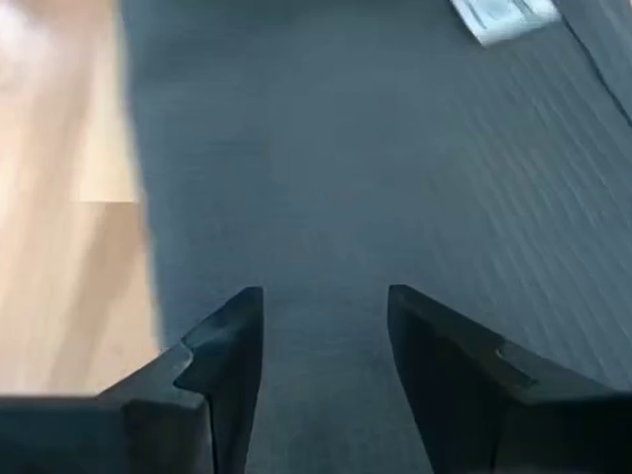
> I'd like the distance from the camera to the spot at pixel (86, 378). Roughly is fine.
About 5 inches
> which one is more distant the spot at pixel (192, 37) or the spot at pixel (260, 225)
The spot at pixel (192, 37)
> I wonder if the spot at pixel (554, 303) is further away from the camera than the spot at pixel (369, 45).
No
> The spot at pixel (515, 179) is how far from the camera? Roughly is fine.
About 6 inches
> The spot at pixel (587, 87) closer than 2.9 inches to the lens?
No
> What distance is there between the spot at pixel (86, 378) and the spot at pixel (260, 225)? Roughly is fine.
About 3 inches
